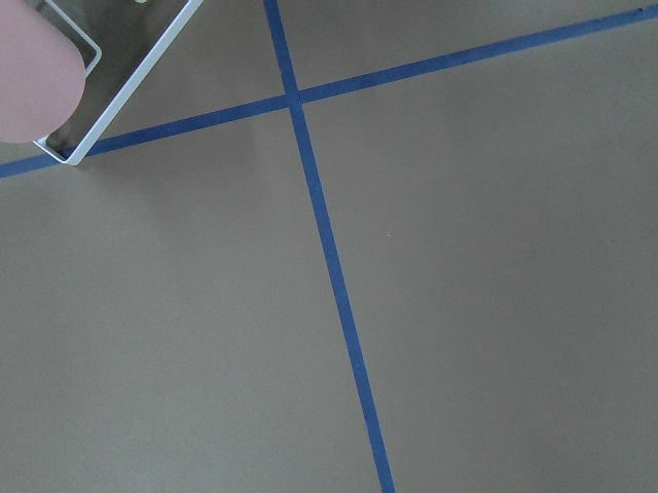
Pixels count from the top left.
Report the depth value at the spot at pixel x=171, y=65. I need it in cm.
35.4
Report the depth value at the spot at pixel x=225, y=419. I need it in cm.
36.7
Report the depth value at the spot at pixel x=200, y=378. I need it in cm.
36.5
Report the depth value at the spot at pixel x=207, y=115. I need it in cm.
35.6
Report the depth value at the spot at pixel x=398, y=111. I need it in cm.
35.7
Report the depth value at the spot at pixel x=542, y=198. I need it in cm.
36.1
